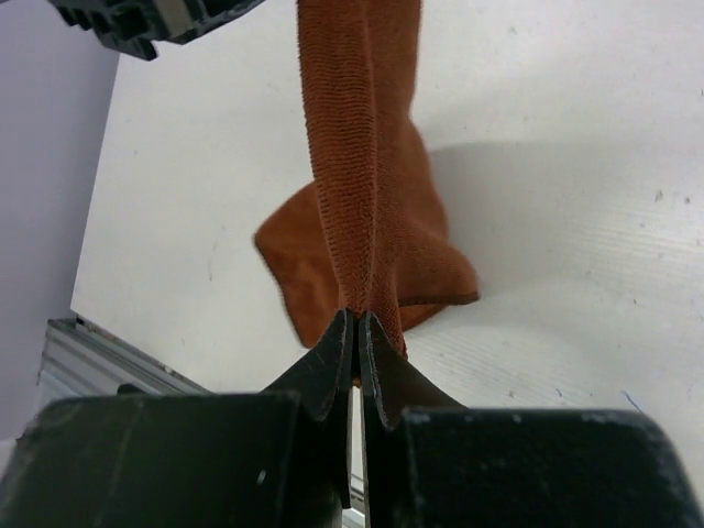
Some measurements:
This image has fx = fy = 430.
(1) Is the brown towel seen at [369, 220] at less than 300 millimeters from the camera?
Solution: Yep.
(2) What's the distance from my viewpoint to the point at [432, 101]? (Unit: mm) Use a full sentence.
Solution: The point at [432, 101] has a depth from the camera of 347 millimeters.
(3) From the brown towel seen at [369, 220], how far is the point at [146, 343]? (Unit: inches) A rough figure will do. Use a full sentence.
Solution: distance from the brown towel seen at [369, 220] to the point at [146, 343] is roughly 18 inches
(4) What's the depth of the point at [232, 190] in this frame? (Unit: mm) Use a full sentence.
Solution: The point at [232, 190] appears at a camera distance of 453 millimeters.
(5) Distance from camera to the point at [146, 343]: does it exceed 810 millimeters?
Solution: Nope.
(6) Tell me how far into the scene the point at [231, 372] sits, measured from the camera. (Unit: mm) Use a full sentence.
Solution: The z-distance from the camera to the point at [231, 372] is 440 millimeters.
